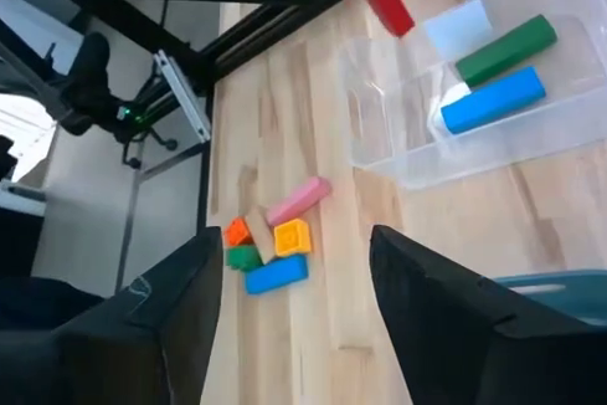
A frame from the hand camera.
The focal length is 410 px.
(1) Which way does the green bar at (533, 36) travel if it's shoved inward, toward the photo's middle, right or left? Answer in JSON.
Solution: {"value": "left"}
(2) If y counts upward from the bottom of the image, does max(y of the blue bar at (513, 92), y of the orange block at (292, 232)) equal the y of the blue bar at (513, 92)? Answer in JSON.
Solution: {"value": "yes"}
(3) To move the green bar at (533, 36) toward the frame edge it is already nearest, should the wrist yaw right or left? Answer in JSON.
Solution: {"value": "left"}
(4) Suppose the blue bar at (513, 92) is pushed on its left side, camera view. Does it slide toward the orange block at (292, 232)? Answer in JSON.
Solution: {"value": "no"}
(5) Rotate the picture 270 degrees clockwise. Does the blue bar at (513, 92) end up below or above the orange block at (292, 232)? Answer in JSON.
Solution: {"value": "above"}
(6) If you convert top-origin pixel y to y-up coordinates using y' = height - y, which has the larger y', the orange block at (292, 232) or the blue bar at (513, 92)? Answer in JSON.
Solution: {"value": "the blue bar"}
